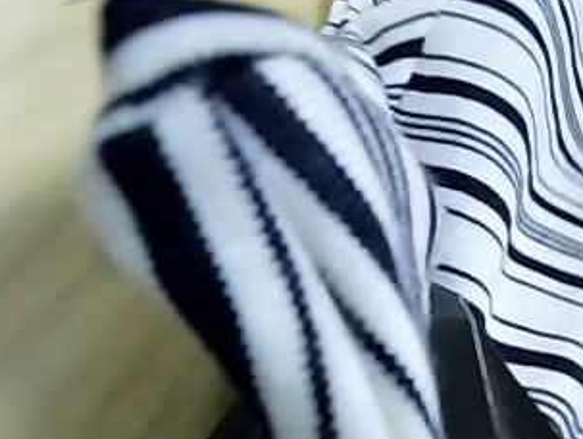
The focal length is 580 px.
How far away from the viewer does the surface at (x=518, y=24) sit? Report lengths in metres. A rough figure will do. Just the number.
0.14

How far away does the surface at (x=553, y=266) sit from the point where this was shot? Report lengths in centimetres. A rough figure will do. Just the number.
13

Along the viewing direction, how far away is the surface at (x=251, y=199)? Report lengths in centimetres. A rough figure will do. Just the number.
5

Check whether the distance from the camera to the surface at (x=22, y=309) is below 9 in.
yes

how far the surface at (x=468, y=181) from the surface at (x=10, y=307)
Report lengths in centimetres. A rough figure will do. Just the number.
8

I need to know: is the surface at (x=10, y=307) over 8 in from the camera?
no

